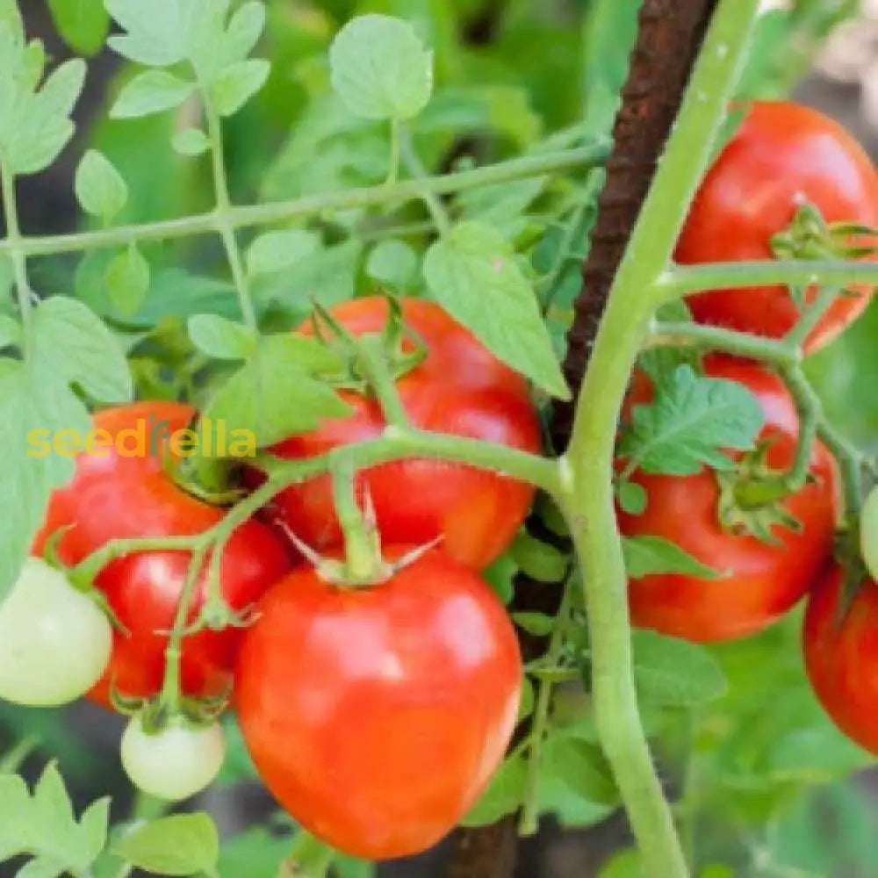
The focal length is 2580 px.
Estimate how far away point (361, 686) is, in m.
0.570
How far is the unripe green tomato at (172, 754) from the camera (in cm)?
58.5
